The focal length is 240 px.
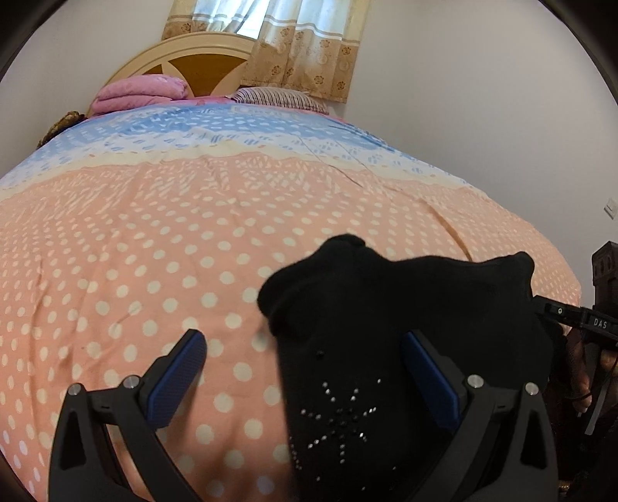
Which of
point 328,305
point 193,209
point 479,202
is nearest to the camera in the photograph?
point 328,305

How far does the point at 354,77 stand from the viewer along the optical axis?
1510 mm

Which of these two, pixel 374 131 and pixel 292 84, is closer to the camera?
pixel 292 84

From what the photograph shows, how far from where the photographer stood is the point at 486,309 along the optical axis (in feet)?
0.353

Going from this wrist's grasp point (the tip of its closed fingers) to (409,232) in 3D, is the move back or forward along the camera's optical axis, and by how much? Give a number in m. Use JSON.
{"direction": "forward", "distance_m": 0.098}

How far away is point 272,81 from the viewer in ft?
4.365

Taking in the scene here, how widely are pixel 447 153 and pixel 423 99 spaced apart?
19.86 inches

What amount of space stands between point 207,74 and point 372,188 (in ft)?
5.507

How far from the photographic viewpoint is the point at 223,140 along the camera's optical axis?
1.327 ft

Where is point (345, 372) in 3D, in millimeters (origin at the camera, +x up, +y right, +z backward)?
(-44, 18, -89)

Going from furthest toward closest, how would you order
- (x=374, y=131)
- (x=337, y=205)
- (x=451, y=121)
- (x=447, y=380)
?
(x=374, y=131), (x=451, y=121), (x=337, y=205), (x=447, y=380)

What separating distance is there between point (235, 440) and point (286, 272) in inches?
3.44

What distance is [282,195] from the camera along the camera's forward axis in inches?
9.46

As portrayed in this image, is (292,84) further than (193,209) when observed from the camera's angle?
Yes

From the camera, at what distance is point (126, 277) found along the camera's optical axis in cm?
13.0

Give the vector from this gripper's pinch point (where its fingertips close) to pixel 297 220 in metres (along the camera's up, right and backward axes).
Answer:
(0.072, -0.004, -0.072)

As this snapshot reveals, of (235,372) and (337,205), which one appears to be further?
(337,205)

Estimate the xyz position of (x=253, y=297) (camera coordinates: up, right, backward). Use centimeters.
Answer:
(-2.0, -2.9, -13.7)

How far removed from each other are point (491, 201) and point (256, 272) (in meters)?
0.644

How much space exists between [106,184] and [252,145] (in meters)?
0.269

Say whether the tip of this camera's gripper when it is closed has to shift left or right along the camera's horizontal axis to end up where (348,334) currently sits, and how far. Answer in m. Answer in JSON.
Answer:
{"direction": "right", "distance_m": 0.020}

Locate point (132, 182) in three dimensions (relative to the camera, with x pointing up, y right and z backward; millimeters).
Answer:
(107, -223, -240)

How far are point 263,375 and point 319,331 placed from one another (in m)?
0.039

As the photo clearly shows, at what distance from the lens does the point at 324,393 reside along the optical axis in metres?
0.084

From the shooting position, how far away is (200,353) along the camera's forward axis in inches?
4.03

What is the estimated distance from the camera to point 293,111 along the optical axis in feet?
3.650

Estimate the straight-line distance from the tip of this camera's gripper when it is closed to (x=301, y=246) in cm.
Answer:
6.5
